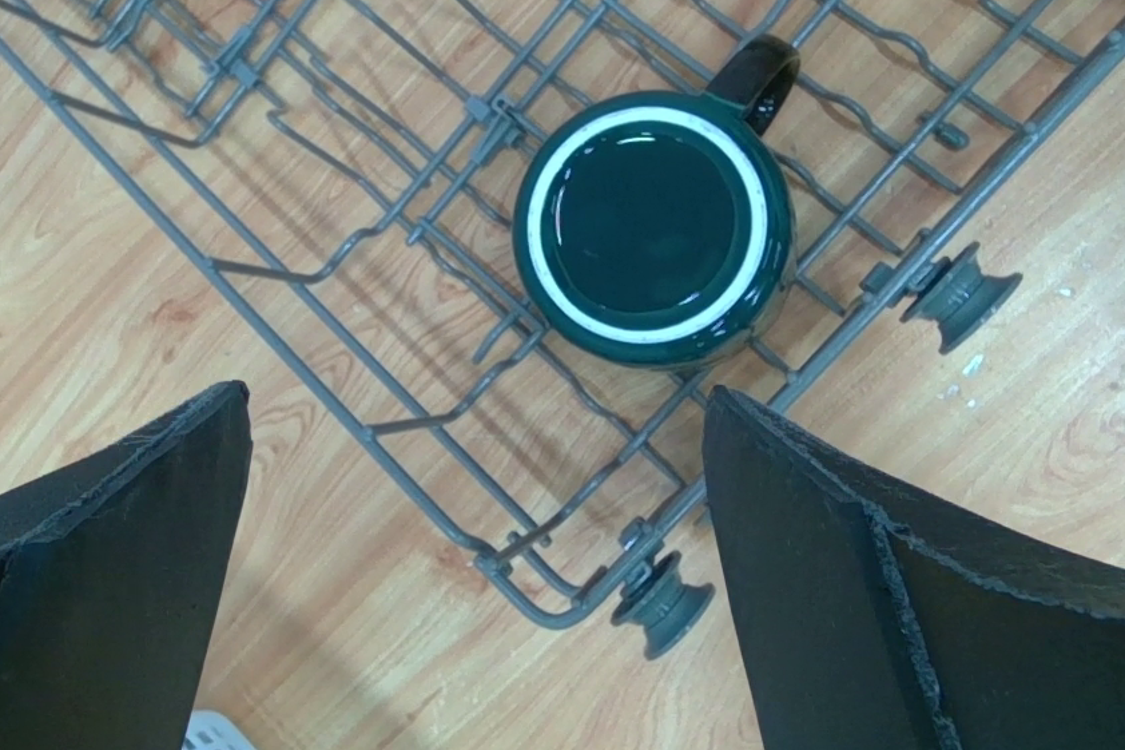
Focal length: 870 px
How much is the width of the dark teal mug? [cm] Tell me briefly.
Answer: 7.9 cm
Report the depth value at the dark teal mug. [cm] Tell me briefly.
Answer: The camera is 25.4 cm from the dark teal mug.
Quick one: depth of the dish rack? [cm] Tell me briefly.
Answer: 40.0 cm from the camera.
